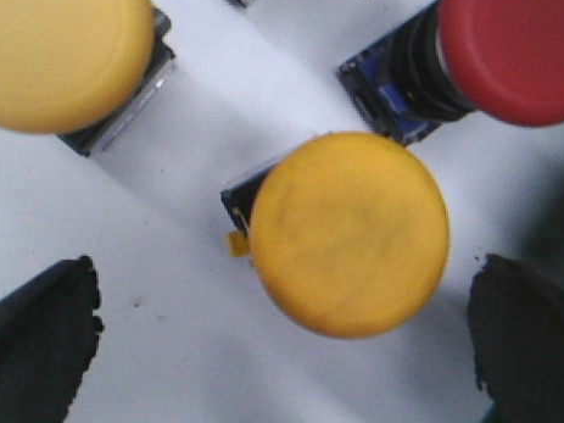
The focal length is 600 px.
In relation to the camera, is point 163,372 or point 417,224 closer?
point 417,224

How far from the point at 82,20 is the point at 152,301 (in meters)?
0.100

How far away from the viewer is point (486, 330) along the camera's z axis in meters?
0.113

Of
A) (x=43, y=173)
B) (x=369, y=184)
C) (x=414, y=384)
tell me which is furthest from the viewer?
(x=414, y=384)

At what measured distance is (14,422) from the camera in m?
0.085

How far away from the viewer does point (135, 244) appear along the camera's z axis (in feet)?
0.586

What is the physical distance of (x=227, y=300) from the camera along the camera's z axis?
18.4 centimetres

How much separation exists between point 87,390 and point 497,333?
12.2cm

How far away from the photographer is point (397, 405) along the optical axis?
19.4cm

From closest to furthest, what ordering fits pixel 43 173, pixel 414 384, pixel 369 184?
pixel 369 184 < pixel 43 173 < pixel 414 384

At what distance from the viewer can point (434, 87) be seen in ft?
0.454

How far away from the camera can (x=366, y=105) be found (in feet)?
0.575

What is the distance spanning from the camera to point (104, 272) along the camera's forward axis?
0.178 meters

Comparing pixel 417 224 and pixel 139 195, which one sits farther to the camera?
pixel 139 195

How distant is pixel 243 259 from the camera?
184 mm

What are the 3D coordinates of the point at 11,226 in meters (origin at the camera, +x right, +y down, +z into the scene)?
(-0.077, 0.004, 0.173)

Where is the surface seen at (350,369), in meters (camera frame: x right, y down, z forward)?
(0.021, 0.049, 0.191)

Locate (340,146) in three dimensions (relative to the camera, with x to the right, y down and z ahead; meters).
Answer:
(0.011, -0.012, 0.110)

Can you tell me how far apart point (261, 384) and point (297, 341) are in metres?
0.017

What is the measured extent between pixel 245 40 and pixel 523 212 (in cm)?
10.5

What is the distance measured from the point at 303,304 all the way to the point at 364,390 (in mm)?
93

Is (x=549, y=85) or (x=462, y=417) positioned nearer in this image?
(x=549, y=85)
